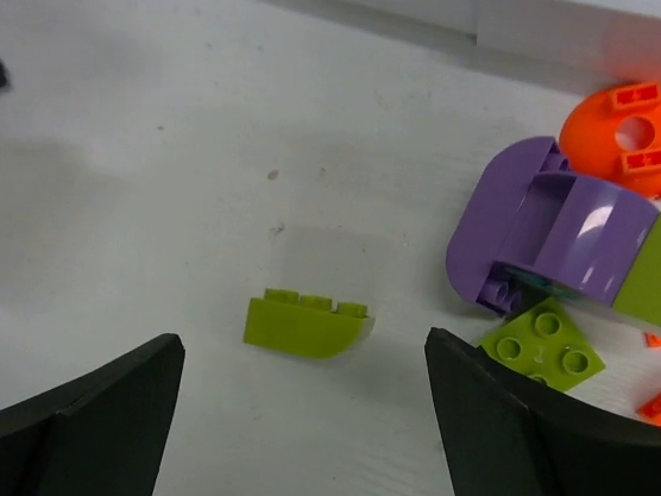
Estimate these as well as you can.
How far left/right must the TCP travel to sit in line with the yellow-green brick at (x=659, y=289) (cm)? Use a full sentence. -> The TCP must translate sideways to align with the yellow-green brick at (x=659, y=289), by 10.0 centimeters to the right.
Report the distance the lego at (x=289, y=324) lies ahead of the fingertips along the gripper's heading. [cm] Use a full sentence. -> In the gripper's forward direction, the gap from the tips to the lego at (x=289, y=324) measures 2.6 centimeters.
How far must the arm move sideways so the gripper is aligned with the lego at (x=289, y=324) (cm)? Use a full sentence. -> The TCP must translate sideways to align with the lego at (x=289, y=324), by 0.7 centimeters to the left.
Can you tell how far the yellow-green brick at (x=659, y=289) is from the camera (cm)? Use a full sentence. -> The range from the camera to the yellow-green brick at (x=659, y=289) is 13.0 centimeters.
